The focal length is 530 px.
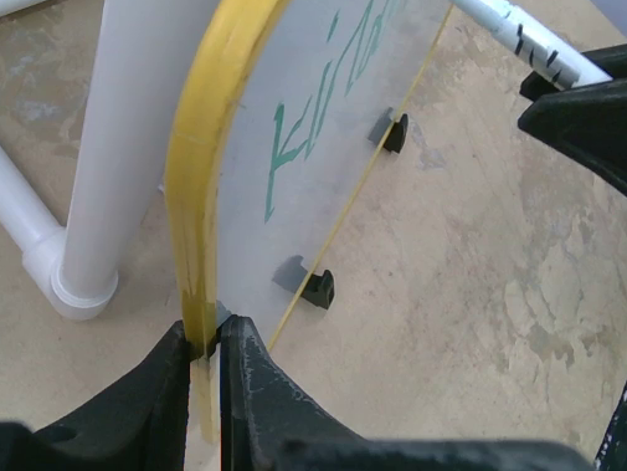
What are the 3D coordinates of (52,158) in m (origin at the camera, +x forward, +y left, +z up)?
(0.315, 0.162, 0.048)

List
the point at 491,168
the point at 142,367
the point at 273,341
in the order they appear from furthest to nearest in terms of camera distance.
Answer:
the point at 491,168 → the point at 273,341 → the point at 142,367

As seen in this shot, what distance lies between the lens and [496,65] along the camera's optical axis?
1.761 feet

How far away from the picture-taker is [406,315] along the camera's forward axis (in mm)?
399

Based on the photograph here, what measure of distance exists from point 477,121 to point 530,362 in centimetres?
21.1

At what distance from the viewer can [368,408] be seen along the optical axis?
361mm

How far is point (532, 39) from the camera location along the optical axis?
0.527ft

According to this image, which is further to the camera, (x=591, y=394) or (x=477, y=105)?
(x=477, y=105)

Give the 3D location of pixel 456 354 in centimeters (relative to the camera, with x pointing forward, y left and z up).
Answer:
(40.8, -10.3, -8.8)

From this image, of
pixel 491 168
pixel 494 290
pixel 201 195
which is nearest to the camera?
pixel 201 195

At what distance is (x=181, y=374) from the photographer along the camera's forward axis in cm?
9.7

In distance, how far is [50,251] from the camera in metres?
0.27

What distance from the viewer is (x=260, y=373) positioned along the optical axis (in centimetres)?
9.9

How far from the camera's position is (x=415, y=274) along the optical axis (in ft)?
1.36

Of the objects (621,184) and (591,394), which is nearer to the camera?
(621,184)

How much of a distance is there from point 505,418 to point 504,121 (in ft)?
0.87

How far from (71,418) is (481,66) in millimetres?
526

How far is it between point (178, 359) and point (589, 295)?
0.47m

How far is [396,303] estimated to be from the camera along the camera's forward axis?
39.8 centimetres

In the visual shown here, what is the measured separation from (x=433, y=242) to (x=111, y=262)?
27.1 centimetres

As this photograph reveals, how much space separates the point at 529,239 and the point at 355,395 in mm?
223

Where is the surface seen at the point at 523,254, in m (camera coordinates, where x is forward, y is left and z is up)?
(0.472, -0.174, -0.016)

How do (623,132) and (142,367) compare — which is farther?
(623,132)
